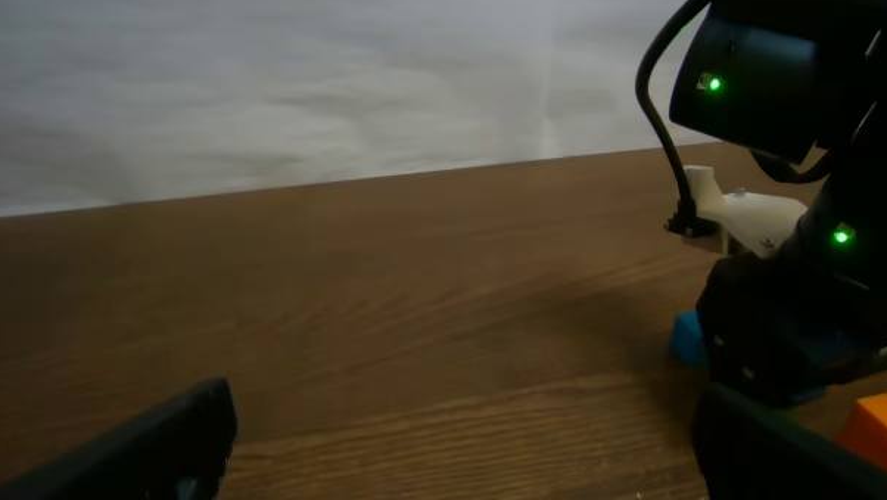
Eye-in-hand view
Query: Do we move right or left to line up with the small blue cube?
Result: right
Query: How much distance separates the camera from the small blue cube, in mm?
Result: 333
